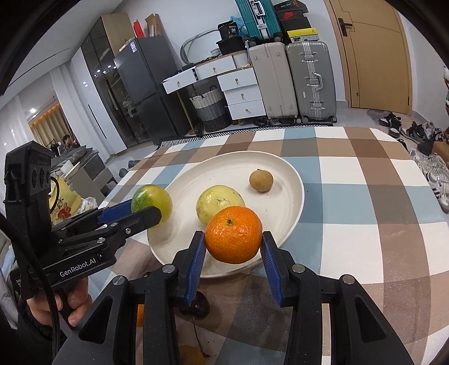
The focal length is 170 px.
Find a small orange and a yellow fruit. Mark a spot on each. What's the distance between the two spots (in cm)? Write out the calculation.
Small orange: pixel (233, 236), depth ≈ 10.3 cm
Yellow fruit: pixel (215, 198), depth ≈ 16.3 cm
Offset across the image ≈ 2.7 cm
Depth offset = 16.3 - 10.3 = 6.0 cm
Distance = sqrt(offset across the image^2 + depth offset^2) = sqrt(2.7^2 + 6.0^2) = 6.6 cm
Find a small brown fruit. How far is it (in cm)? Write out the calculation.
Position in the image: (261, 179)
Edges: (249, 178), (273, 183)
Size in the image = sqrt((273 - 249)^2 + (183 - 178)^2) = 25 px
True size ≈ 3.0 cm
Distance = focal length * true size / size in the image = 170 * 3.0 / 25 = 20.4 cm
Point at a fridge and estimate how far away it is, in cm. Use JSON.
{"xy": [145, 62], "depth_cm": 125.7}
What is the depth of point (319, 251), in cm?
14.2
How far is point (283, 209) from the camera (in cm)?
18.4
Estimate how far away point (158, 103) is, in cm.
161.5
